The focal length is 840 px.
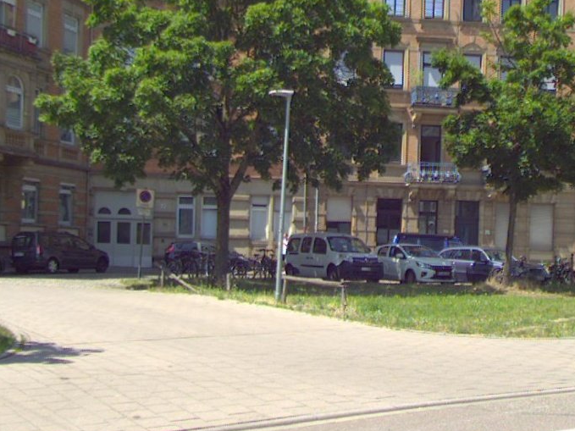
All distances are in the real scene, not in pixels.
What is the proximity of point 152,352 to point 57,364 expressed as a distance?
145 centimetres

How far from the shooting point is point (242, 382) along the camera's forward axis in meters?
9.09

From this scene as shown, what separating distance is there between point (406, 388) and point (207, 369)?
2.33 metres

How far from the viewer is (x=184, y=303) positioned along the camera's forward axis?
1810 centimetres

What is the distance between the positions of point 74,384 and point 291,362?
282cm

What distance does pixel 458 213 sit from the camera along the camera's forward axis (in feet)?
136

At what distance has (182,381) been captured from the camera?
9023 millimetres

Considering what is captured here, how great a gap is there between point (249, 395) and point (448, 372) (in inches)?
117

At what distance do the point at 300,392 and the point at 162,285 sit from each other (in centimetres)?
1595

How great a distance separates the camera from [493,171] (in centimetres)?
2709

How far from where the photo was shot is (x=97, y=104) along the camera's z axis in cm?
2225

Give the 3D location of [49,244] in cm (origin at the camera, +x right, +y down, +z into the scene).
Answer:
(-911, 108, 3275)

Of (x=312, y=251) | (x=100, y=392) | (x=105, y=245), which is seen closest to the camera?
(x=100, y=392)

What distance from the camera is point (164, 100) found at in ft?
69.3

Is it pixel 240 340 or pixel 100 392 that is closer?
pixel 100 392

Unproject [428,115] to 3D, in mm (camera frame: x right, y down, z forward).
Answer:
(6964, -4692, 41326)

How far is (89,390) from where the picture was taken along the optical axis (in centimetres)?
832

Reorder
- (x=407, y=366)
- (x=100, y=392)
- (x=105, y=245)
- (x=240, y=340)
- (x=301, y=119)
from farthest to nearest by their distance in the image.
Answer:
1. (x=105, y=245)
2. (x=301, y=119)
3. (x=240, y=340)
4. (x=407, y=366)
5. (x=100, y=392)

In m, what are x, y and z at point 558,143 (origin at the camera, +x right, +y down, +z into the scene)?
(7.91, -2.00, 24.26)

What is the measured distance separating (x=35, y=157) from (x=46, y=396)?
3042 centimetres

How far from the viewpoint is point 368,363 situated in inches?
415

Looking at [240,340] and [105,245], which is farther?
[105,245]

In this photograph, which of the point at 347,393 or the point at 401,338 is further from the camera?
the point at 401,338
